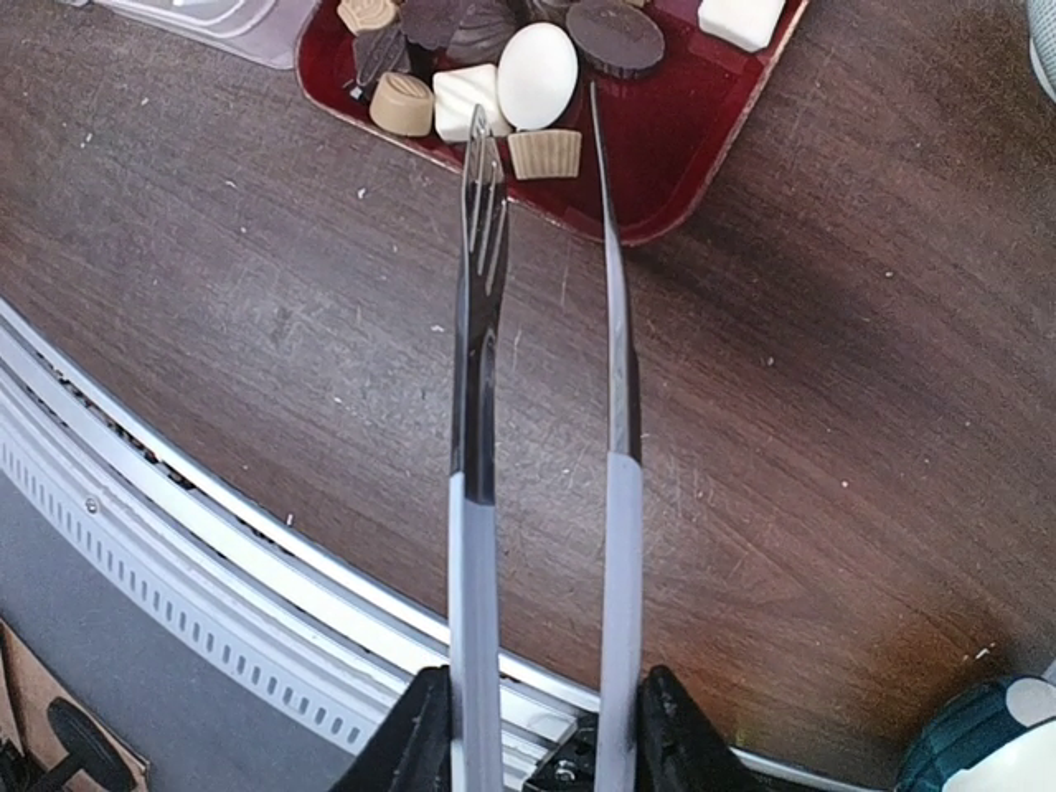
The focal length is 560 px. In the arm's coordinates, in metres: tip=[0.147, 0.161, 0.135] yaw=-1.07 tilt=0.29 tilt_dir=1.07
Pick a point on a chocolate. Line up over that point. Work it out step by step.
Chocolate: pixel (617, 40)
Spot straight below the gripper: (595, 474)
Error right in the picture ~ 0.013 m
Error up in the picture ~ 0.158 m
Picture right, in the arm's axes = (cos(yaw), sin(yaw)) = (cos(-1.07), sin(-1.07)) = (0.480, -0.877)
Picture up, in the arm's axes = (-sin(yaw), cos(yaw)) = (0.877, 0.480)
Move = error right * picture right + error up * picture up = 0.013 * (0.480, -0.877) + 0.158 * (0.877, 0.480) = (0.145, 0.064) m
New position = tip + move = (0.147, 0.161) + (0.145, 0.064) = (0.292, 0.225) m
Distance to move = sqrt(0.145**2 + 0.064**2) = 0.158 m
Lined up to begin with (within 0.02 m)? 0.158 >= 0.02, so no
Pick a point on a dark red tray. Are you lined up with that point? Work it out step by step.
Dark red tray: pixel (672, 122)
Spot straight below the gripper: (595, 474)
Error right in the picture ~ 0.030 m
Error up in the picture ~ 0.134 m
Picture right, in the arm's axes = (cos(yaw), sin(yaw)) = (cos(-1.07), sin(-1.07)) = (0.480, -0.877)
Picture up, in the arm's axes = (-sin(yaw), cos(yaw)) = (0.877, 0.480)
Move = error right * picture right + error up * picture up = 0.030 * (0.480, -0.877) + 0.134 * (0.877, 0.480) = (0.132, 0.038) m
New position = tip + move = (0.147, 0.161) + (0.132, 0.038) = (0.279, 0.199) m
Distance to move = sqrt(0.132**2 + 0.038**2) = 0.137 m
Lined up (within 0.02 m)? 0.137 >= 0.02, so no
